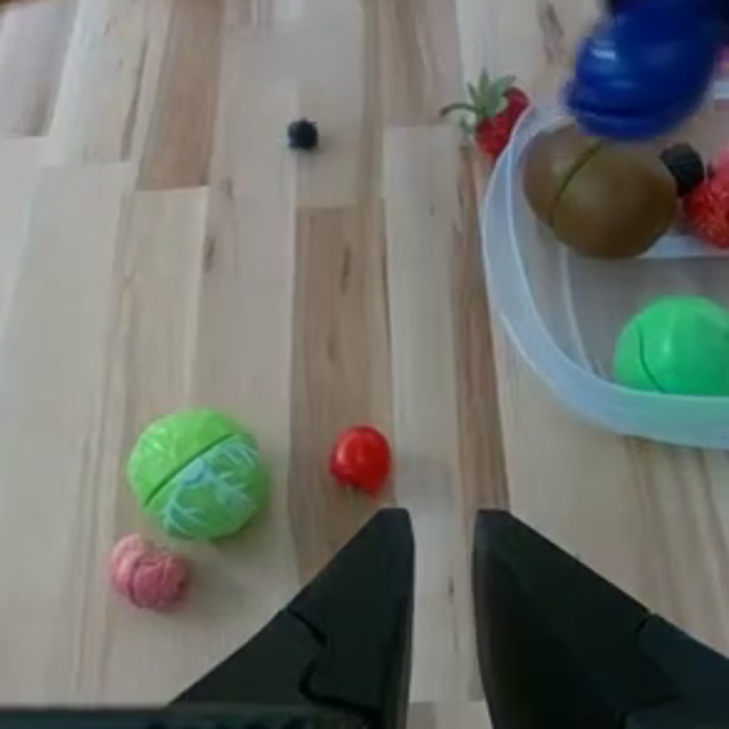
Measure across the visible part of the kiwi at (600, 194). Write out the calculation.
Actual span ~ 6.7 cm
Edge pixels: (523, 177), (677, 212)
Span in pixels = sqrt((677 - 523)**2 + (212 - 177)**2) = 158 px
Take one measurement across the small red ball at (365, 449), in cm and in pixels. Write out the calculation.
Actual span ~ 2.6 cm
Edge pixels: (352, 490), (373, 426)
Span in pixels = sqrt((373 - 352)**2 + (490 - 426)**2) = 67 px
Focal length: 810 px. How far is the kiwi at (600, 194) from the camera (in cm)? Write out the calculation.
Depth = focal length * actual span / span in pixels = 810 * 6.7 / 158 = 34.3 cm
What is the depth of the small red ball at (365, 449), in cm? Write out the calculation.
Depth = focal length * actual span / span in pixels = 810 * 2.6 / 67 = 31.4 cm
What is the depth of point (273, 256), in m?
0.373
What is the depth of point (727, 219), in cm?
33.4
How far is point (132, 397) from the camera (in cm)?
34.5
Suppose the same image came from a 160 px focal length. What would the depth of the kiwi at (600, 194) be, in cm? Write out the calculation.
Depth = focal length * actual span / span in pixels = 160 * 6.7 / 158 = 6.8 cm
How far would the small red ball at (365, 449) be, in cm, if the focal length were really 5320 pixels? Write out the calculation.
Depth = focal length * actual span / span in pixels = 5320 * 2.6 / 67 = 206.4 cm
